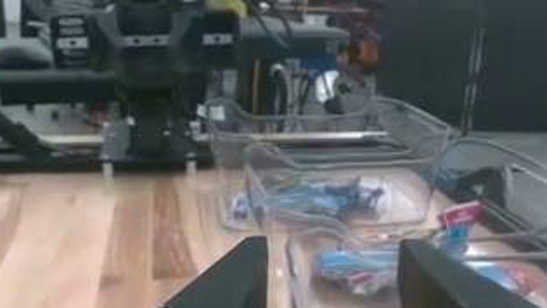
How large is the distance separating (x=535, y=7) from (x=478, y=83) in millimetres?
682

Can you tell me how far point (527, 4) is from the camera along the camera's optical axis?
4155 mm

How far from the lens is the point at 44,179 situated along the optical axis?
0.708 metres

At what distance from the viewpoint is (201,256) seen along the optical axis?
527 millimetres

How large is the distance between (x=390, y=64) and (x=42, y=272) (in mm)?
4760

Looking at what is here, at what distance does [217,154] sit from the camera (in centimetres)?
72.1

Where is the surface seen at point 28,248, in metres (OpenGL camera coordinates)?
(-0.231, -0.089, -0.529)

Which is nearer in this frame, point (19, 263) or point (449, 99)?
point (19, 263)

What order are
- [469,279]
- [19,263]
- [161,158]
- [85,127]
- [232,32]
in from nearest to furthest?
[469,279] → [19,263] → [232,32] → [161,158] → [85,127]

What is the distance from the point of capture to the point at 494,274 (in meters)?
0.478

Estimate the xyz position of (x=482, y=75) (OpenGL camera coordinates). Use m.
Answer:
(1.616, 0.608, -4.330)

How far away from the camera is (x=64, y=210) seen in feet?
2.038

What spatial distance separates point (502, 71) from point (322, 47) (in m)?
3.460

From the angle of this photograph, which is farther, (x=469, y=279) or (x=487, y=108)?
(x=487, y=108)

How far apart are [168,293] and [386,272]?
7.28 inches

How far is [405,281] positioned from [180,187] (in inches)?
24.23

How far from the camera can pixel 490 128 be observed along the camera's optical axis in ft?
14.744

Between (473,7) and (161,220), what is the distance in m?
4.115

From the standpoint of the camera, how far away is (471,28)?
423.7 cm

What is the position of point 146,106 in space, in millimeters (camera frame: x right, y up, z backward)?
(-168, 63, -747)

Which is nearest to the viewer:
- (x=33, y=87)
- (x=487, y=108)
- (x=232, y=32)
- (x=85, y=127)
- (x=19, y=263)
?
(x=19, y=263)

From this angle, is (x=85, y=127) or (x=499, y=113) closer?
(x=85, y=127)

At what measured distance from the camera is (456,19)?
4347 mm
